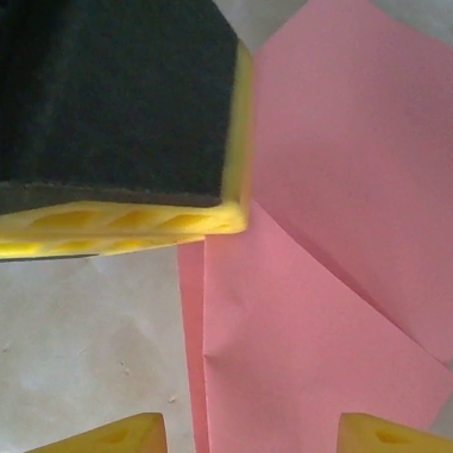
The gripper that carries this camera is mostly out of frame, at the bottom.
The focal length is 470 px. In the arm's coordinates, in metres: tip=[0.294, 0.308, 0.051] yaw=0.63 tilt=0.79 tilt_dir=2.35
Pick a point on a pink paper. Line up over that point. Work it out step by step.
Pink paper: pixel (411, 159)
Spot straight below the gripper: (272, 431)
Gap right in the picture: about 0.046 m
Gap up in the picture: about 0.082 m
Picture right, in the arm's axes = (cos(yaw), sin(yaw)) = (cos(0.63), sin(0.63)) = (0.808, 0.589)
Picture up, in the arm's axes = (-sin(yaw), cos(yaw)) = (-0.589, 0.808)
Move = gap right * picture right + gap up * picture up = 0.046 * (0.808, 0.589) + 0.082 * (-0.589, 0.808) = (-0.011, 0.093) m
Target = tip + move = (0.294, 0.308) + (-0.011, 0.093) = (0.283, 0.401) m
Length of the move = sqrt((-0.011)^2 + 0.093^2) = 0.094 m
Lined up to begin with (within 0.02 m)? 0.094 >= 0.02, so no
